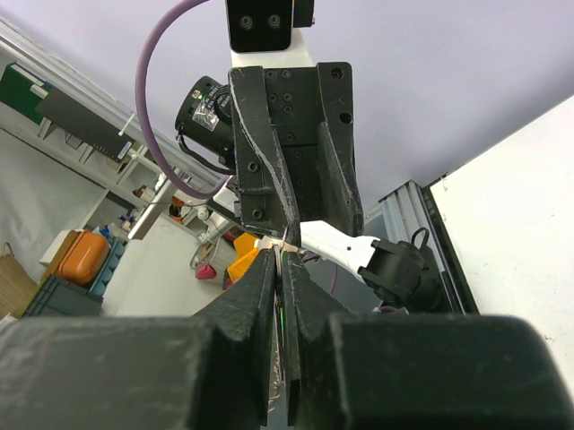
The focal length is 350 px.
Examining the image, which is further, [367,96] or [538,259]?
[367,96]

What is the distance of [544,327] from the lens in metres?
0.44

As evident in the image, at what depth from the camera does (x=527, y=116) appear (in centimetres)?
66.3

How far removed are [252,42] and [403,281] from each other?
0.39m

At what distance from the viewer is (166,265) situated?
9.352 ft

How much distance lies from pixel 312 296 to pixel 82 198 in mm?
3362

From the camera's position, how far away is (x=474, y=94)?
0.65 metres

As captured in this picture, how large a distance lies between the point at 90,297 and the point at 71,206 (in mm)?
1041

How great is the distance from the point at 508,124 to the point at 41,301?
2.33 m

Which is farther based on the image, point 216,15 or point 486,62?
point 486,62

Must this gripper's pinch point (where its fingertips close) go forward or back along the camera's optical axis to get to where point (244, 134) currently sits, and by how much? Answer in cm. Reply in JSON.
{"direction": "forward", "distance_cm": 6.7}

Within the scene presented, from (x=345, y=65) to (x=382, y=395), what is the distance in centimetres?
22.2

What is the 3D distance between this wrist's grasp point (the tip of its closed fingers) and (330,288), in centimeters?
66.0

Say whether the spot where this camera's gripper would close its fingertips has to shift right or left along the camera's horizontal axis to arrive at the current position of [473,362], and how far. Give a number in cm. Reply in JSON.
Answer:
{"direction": "right", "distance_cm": 2.0}

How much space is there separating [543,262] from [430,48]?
0.39m

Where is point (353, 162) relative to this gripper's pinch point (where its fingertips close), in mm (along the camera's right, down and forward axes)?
(39, -46, 38)

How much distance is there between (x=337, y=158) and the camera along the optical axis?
7.31 inches

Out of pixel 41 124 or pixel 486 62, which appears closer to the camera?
pixel 486 62

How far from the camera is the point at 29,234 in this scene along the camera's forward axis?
2507 mm

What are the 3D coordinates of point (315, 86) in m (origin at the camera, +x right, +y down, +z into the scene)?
(0.019, -0.082, 0.227)

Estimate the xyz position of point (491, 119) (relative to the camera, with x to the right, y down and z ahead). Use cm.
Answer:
(39.8, -18.3, 67.7)

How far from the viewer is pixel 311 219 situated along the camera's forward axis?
0.23 metres

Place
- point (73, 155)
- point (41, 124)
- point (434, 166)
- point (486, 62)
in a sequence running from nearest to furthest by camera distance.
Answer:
point (486, 62), point (434, 166), point (41, 124), point (73, 155)

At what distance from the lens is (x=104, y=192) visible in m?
3.15

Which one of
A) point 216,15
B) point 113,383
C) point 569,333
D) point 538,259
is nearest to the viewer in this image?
point 113,383

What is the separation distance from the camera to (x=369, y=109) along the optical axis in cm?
68.3

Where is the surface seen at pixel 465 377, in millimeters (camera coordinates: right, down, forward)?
(16, 14, 30)
